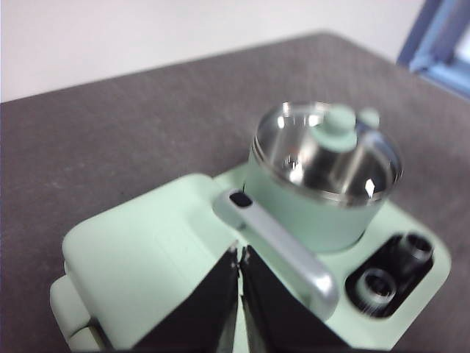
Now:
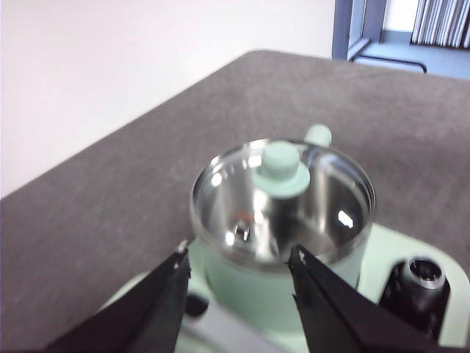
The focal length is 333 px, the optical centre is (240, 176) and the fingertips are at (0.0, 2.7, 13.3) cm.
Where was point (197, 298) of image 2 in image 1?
[245, 195]
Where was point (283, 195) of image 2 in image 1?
[330, 147]
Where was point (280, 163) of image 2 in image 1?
[339, 121]
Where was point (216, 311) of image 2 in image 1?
[257, 209]
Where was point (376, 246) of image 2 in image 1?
[385, 217]
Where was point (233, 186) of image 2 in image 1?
[289, 131]
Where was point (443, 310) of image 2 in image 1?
[421, 277]
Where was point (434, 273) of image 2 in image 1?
[425, 247]
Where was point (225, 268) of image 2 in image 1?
[269, 184]
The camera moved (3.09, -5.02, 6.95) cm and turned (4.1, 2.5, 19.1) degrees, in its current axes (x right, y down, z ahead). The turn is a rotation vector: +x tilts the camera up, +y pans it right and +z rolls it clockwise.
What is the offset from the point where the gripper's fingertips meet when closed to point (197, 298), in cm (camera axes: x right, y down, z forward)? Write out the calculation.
Same point in image 1: (245, 195)
Lens distortion: small
Without the rotation = (245, 195) rotated by (-4.1, -2.5, -19.1) degrees = (241, 218)
Shift in y = 218 - 298 = -80 px
Pixels from centre = 218 - 176 = 42 px
Depth = (focal length * move down - pixels from centre * move ahead) / shift = (333 * (-5.02) - 42 * 6.95) / (-80) = (-1671.66 - 291.9) / (-80) = -1963.56 / (-80) = 24.5 cm
Right of the camera = (x - centre x) * depth / focal length = (197 - 240) * 24.5 / 333 = -3.2 cm
Down from the camera = (y - centre y) * depth / focal length = (298 - 176) * 24.5 / 333 = 9.0 cm
Offset = (right, down, depth) - fingertips = (-3.2, 9.0, 24.5) - (0.0, 2.7, 13.3) = (-3.2, 6.3, 11.2) cm
Between the fingers? no
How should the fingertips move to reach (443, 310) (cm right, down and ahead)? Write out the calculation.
Same point in image 1: (421, 277)
Lens distortion: small
Without the rotation = (421, 277) rotated by (-4.1, -2.5, -19.1) degrees = (432, 238)
Shift in y = 238 - 310 = -72 px
Pixels from centre = 238 - 176 = 62 px
Depth = (focal length * move down - pixels from centre * move ahead) / shift = (333 * (-5.02) - 62 * 6.95) / (-72) = (-1671.66 - 430.9) / (-72) = -2102.56 / (-72) = 29.2 cm
Right of the camera = (x - centre x) * depth / focal length = (443 - 240) * 29.2 / 333 = 17.8 cm
Down from the camera = (y - centre y) * depth / focal length = (310 - 176) * 29.2 / 333 = 11.8 cm
Offset = (right, down, depth) - fingertips = (17.8, 11.8, 29.2) - (0.0, 2.7, 13.3) = (17.8, 9.1, 15.9) cm
Between the fingers? no
